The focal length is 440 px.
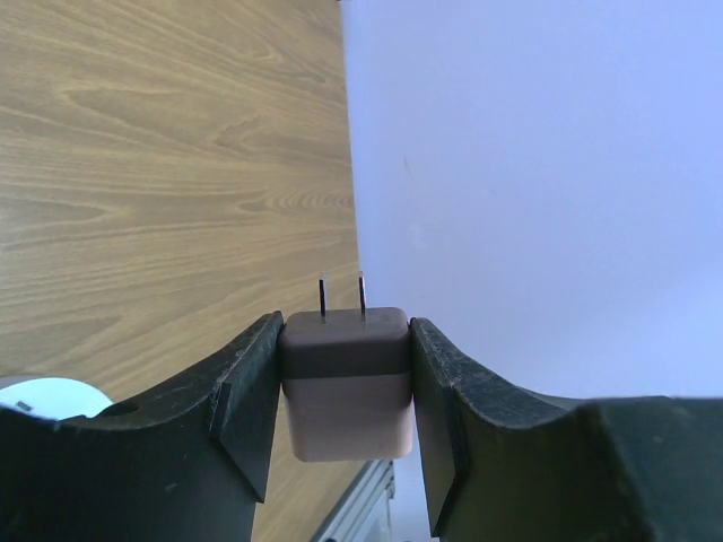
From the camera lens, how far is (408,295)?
70.6 cm

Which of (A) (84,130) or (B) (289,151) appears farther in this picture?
(B) (289,151)

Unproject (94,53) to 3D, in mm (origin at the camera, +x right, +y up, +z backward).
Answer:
(-179, 148, -289)

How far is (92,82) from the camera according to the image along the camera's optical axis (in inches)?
11.31

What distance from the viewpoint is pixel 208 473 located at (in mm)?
77

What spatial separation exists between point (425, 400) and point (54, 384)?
0.715 ft

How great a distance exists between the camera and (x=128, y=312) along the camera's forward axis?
1.014 feet

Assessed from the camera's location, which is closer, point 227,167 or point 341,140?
point 227,167

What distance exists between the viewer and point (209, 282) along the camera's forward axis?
385 mm

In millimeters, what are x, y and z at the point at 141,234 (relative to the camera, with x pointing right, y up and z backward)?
(-163, 32, -321)

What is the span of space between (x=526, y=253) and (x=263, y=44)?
1.436 feet

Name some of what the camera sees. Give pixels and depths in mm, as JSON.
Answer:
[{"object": "pink plug", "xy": [345, 384], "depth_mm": 133}]

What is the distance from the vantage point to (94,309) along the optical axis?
28.5 cm

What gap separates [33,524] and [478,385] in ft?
0.231

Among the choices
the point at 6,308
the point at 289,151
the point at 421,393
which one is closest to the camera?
the point at 421,393

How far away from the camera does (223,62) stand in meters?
0.408

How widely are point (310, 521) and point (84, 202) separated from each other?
0.445 metres

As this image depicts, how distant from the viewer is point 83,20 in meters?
0.283
